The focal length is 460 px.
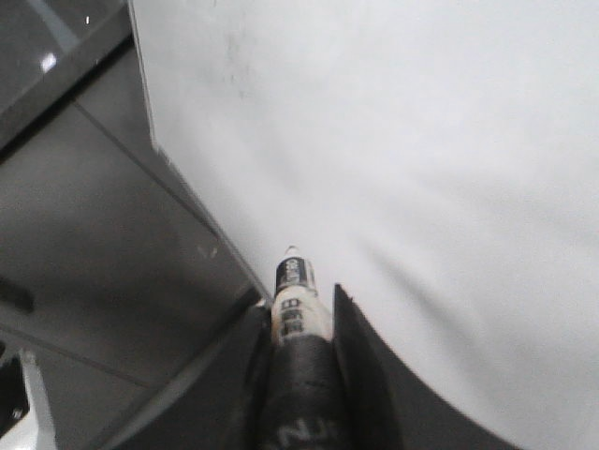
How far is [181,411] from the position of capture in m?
0.07

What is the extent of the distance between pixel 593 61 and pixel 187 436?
0.605ft

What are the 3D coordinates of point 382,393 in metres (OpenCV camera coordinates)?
(0.013, 0.028, 0.072)

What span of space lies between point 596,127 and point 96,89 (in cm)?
75.5

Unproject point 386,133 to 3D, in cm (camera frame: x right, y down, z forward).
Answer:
(5.4, -4.9, 28.0)

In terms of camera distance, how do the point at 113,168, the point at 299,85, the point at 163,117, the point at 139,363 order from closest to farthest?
the point at 299,85, the point at 163,117, the point at 113,168, the point at 139,363

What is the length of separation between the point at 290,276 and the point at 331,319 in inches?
1.19

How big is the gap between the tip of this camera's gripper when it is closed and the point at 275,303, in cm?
1.3

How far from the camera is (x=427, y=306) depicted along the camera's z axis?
0.978 ft

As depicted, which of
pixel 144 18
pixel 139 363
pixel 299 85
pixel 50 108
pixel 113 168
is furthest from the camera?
pixel 139 363

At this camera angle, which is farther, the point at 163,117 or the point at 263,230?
the point at 163,117

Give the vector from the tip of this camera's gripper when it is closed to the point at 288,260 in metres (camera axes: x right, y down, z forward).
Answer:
(-0.005, -0.018, 0.027)

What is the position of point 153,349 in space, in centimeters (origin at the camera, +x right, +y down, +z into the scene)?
(-36.4, 34.2, 117.6)

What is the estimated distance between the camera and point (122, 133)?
0.82 meters

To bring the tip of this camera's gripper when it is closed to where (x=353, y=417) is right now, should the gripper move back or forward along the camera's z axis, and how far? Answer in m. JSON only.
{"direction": "back", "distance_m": 0.045}

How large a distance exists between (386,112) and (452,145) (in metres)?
0.05

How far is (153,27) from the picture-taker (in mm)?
529

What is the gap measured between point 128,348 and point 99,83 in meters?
0.66

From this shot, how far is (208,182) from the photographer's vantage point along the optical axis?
57.4 cm

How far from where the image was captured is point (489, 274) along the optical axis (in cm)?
24.4

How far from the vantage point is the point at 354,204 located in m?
0.33

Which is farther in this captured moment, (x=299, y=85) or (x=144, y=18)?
(x=144, y=18)

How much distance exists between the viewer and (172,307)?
1124mm

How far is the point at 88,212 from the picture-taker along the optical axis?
0.86 meters

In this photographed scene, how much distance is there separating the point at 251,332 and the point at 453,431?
44mm

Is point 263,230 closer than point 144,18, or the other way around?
point 263,230

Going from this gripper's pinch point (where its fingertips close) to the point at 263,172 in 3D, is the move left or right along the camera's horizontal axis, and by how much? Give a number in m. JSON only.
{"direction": "left", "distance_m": 0.035}
